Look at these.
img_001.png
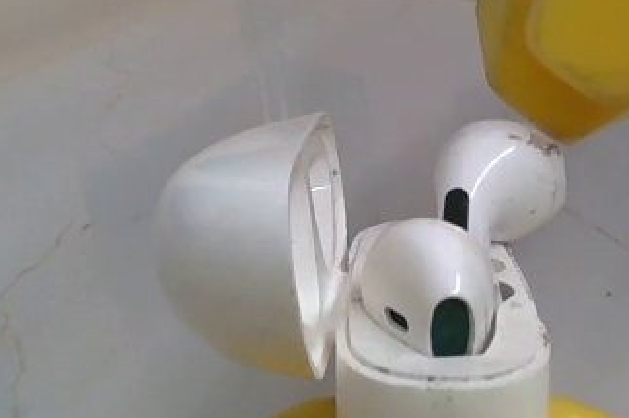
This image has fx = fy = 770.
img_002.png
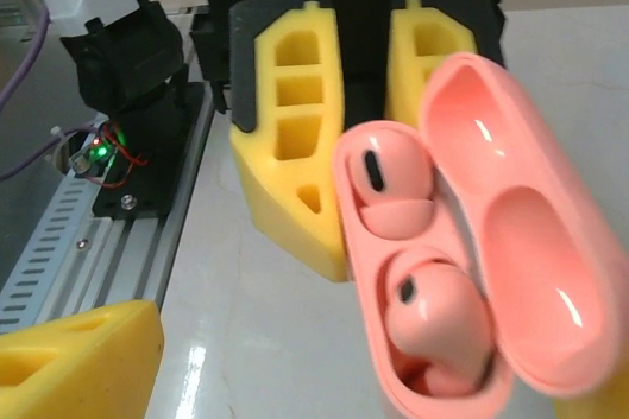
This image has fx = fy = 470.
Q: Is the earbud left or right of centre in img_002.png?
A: right
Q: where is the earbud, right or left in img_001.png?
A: right
